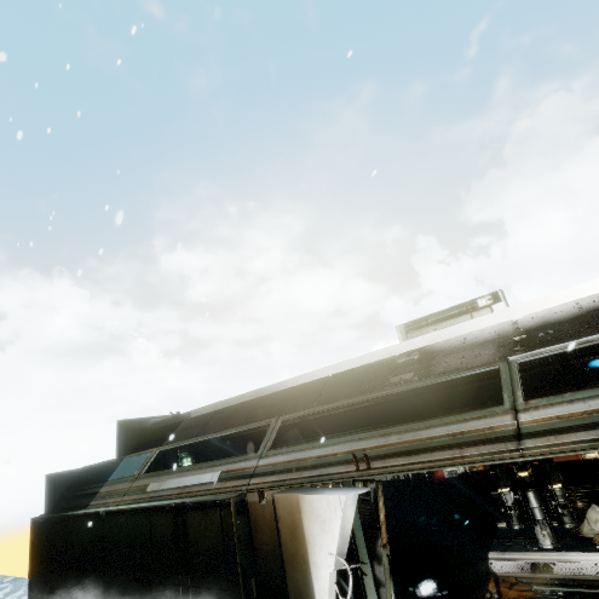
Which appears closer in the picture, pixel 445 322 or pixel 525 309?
pixel 525 309

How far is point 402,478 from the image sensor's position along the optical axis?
481 inches

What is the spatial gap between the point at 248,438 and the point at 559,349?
39.7ft

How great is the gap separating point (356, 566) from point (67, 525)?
23.3 ft

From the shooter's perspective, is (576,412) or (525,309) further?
(525,309)

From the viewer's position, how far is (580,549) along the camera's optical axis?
8000mm

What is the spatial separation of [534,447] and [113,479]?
8.39 m

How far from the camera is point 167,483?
6.88m

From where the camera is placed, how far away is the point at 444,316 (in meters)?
9.49

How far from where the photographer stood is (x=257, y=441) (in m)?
14.2

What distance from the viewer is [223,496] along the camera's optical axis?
530 centimetres

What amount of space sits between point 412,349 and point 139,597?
6.00 m

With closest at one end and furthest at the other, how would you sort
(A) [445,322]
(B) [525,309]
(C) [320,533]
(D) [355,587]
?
(C) [320,533]
(D) [355,587]
(B) [525,309]
(A) [445,322]

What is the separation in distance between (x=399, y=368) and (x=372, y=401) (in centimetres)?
381

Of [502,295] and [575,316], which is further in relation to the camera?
[502,295]

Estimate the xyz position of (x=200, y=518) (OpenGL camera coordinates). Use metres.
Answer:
(-1.40, -3.11, -5.50)

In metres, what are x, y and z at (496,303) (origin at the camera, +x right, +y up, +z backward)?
(4.48, -0.11, -8.78)

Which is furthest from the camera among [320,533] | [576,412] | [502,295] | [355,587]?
[502,295]

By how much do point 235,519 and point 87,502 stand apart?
511 cm

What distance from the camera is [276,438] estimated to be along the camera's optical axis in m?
13.7

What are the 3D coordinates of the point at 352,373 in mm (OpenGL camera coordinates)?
(1020, -1439, -7425)

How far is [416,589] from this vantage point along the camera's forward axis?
878 cm

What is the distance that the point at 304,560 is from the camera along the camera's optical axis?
3.97 meters
